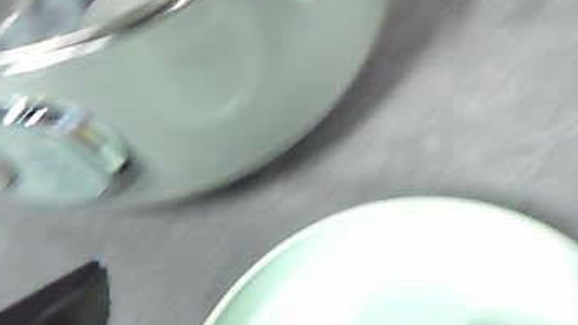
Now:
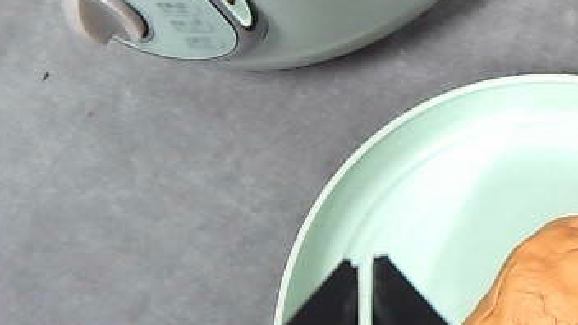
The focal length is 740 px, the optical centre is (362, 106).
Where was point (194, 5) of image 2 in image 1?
[62, 153]
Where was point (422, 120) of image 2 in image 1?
[299, 250]
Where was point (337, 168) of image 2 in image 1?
[217, 303]
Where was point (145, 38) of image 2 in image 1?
[11, 186]
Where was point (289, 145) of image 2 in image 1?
[168, 282]
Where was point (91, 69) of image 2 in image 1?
out of view
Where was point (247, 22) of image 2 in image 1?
[120, 164]
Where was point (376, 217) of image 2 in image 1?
out of view
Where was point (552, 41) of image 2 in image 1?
[418, 166]
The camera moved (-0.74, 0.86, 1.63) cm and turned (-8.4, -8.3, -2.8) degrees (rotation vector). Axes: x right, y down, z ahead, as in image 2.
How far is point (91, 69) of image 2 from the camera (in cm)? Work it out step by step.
In image 1: out of view, so can't triangulate
Depth by eye ≈ 40.7 cm
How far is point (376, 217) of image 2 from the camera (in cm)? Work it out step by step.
In image 1: out of view, so can't triangulate
Depth by eye ≈ 31.5 cm
